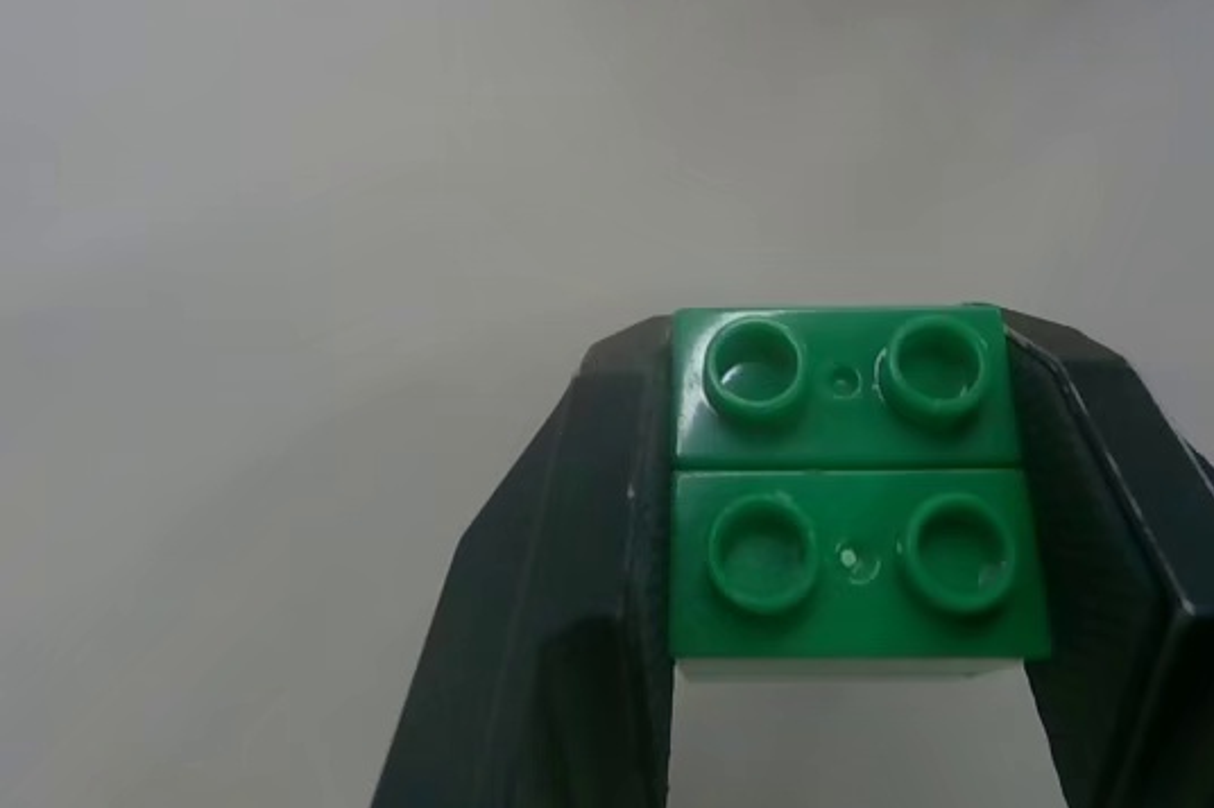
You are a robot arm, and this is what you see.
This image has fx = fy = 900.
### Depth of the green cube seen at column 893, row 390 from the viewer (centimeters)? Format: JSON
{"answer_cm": 8.1}

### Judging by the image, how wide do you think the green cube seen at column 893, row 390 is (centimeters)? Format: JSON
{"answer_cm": 1.5}

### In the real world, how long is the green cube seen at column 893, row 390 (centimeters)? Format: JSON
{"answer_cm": 3.1}

